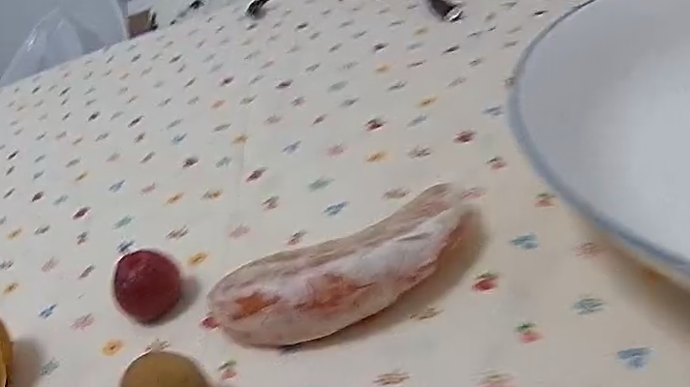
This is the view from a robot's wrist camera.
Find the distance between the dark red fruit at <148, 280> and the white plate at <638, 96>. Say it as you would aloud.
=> Nineteen centimetres.
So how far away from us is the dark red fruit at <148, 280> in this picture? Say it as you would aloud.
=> Twenty-five centimetres.
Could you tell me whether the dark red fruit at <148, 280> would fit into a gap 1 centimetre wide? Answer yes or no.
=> No.
